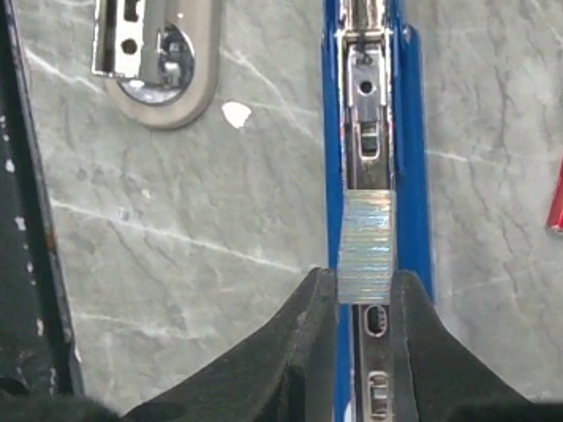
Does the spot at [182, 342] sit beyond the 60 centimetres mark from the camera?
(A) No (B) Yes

A

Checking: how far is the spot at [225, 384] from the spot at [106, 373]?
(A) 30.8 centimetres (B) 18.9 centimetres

B

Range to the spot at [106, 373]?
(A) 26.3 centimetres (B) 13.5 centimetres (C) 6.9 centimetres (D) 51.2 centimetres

A

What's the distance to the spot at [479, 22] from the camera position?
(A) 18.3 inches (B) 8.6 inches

B

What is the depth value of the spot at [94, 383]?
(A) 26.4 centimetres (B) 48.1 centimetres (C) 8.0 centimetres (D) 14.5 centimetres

A

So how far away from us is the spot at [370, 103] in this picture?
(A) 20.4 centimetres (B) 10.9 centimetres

A

